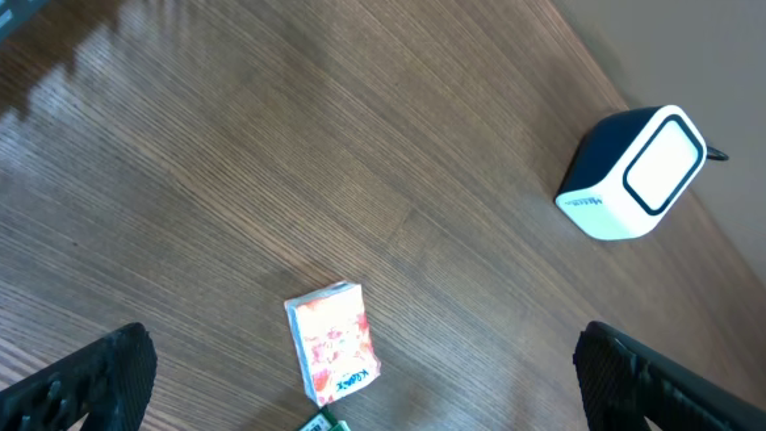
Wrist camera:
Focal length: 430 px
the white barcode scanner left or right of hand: Right
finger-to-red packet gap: 205 mm
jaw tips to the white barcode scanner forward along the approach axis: 297 mm
